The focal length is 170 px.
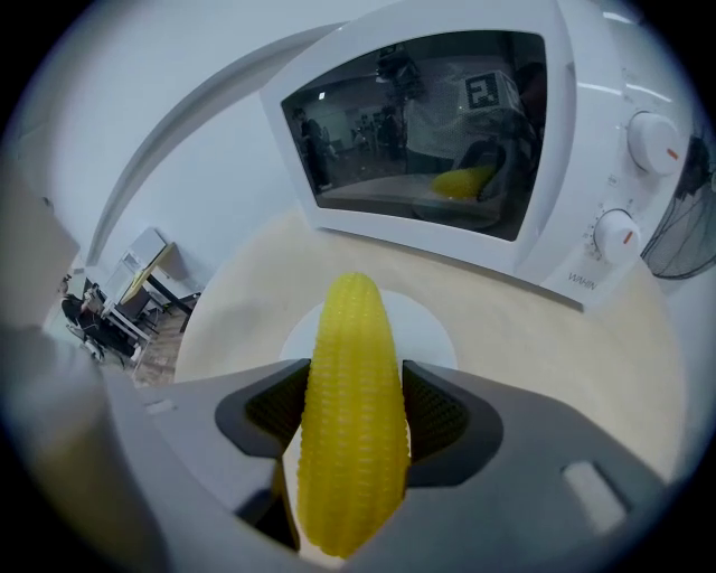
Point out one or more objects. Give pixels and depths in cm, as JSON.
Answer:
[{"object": "yellow corn cob", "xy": [349, 413], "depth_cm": 5.9}, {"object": "small white plate", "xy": [431, 325], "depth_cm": 13.7}]

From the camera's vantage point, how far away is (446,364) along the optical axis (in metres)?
0.11

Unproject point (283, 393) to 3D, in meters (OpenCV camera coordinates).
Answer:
(-0.032, 0.048, 0.061)

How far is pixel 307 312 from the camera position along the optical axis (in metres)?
0.19

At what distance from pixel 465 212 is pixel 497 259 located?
0.06 meters

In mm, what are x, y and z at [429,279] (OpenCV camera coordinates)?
(81, -4, 187)

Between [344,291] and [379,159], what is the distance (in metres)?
0.15

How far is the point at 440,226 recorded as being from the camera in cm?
16.9

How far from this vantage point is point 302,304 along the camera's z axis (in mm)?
204

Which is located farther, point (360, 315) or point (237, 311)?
point (237, 311)

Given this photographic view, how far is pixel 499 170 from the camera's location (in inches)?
3.87

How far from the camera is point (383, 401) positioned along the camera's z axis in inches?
2.59

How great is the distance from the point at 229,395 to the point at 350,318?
63 millimetres

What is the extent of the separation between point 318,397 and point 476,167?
0.19 meters

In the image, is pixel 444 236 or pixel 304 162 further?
pixel 304 162

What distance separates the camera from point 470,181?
121 millimetres

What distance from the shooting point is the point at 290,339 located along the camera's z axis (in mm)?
161

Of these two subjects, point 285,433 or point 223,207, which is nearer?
point 285,433
